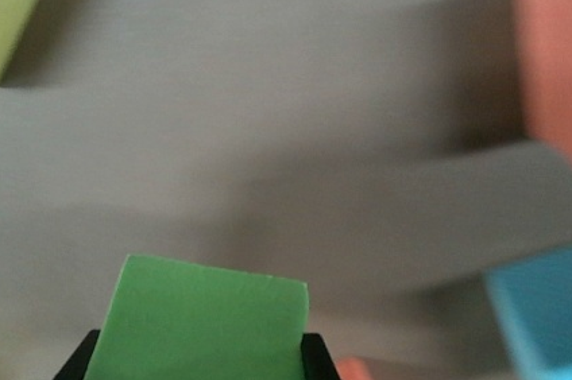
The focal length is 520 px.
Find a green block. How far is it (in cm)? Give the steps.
Pixel: (196, 357)
Edges: (102, 334), (301, 367)
Size in pixels = sqrt((301 - 102)^2 + (367 - 334)^2) = 202 px
Real size: about 5.2 cm
Depth = focal length * real size / size in pixels = 520 * 5.2 / 202 = 13.4 cm
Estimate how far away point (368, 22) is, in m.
0.182
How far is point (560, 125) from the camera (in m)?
0.174
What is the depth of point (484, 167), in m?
0.202
